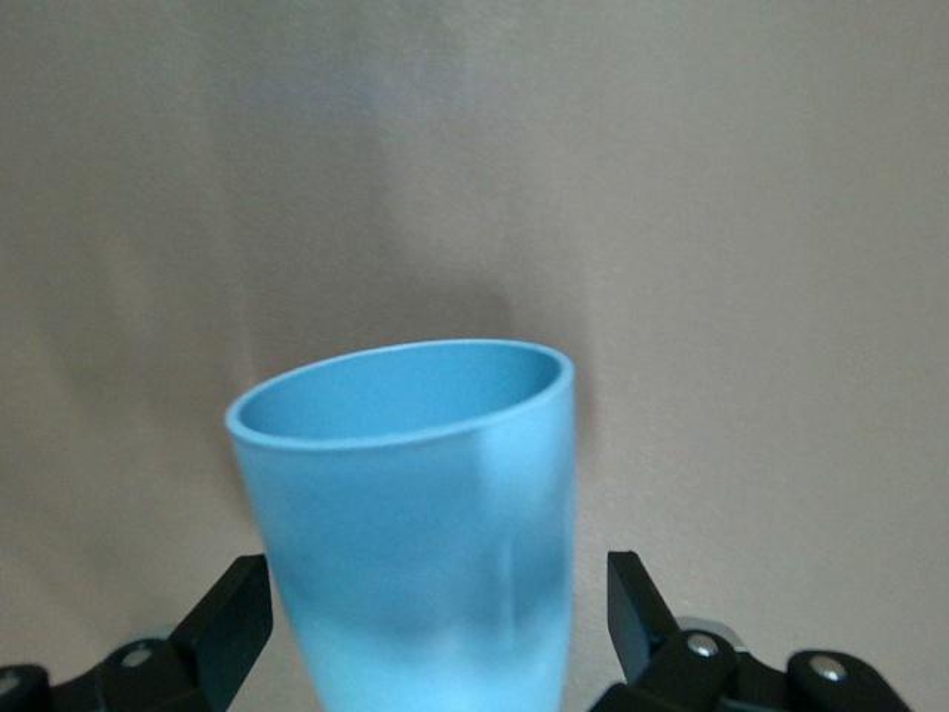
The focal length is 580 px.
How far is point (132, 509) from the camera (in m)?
0.173
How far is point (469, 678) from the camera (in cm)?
12.7
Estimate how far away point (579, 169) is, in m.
0.176
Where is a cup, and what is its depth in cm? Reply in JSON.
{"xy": [417, 491], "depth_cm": 11.5}
